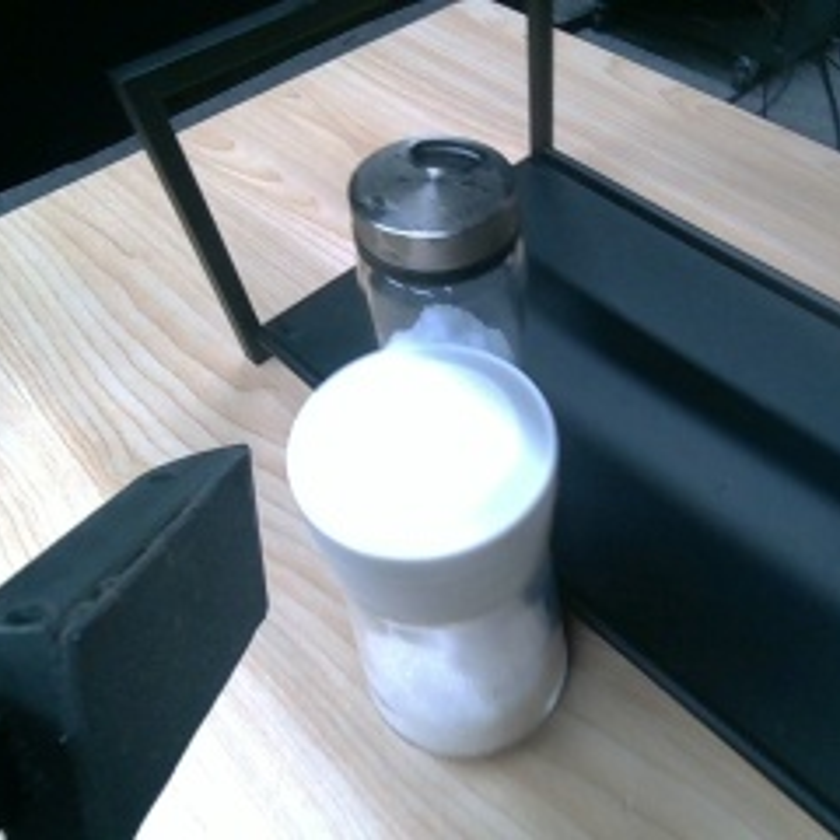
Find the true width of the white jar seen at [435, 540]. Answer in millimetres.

47 millimetres

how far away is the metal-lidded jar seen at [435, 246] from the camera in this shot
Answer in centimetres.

23.6 centimetres

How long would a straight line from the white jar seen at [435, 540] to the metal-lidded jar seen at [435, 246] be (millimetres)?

118 millimetres

